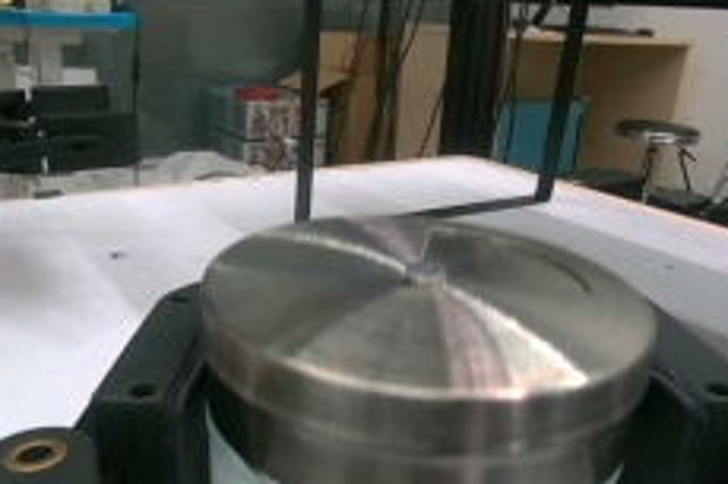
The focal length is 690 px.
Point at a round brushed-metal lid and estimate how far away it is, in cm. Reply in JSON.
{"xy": [428, 346], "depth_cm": 7.8}
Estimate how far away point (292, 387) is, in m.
0.074
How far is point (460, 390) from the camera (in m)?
0.070
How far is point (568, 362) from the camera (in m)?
0.077
